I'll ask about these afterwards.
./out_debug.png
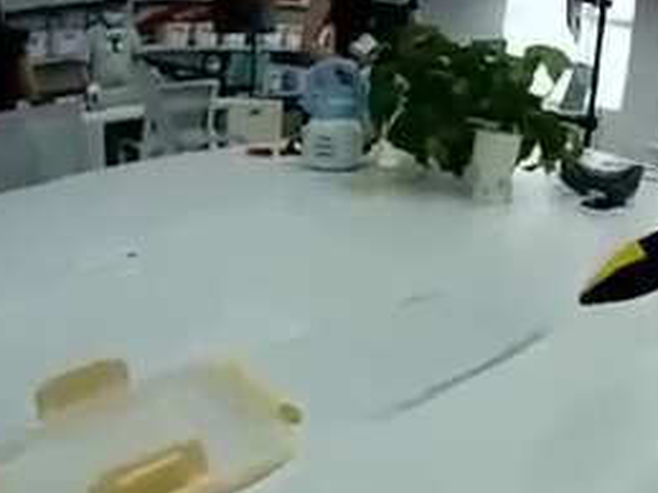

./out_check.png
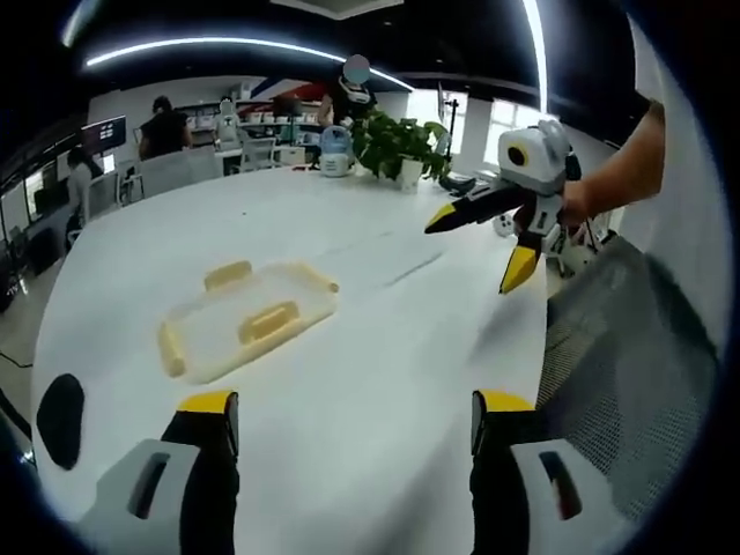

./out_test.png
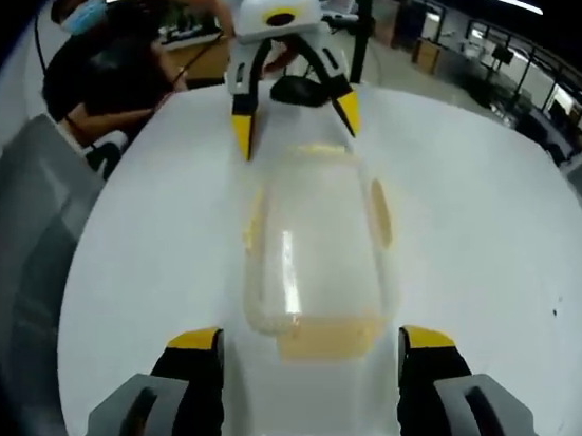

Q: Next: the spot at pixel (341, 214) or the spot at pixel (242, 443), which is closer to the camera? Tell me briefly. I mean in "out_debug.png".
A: The spot at pixel (242, 443) is closer.
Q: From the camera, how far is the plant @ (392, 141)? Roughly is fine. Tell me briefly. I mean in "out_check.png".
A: 706 millimetres.
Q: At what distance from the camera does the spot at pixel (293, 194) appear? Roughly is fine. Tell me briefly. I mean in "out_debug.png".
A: Depth: 821 millimetres.
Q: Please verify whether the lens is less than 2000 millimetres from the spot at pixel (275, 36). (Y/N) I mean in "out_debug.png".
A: N
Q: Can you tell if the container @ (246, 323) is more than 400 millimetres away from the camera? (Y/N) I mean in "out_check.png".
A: N
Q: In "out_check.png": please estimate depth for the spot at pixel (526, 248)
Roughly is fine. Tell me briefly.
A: Somewhere near 198 millimetres.
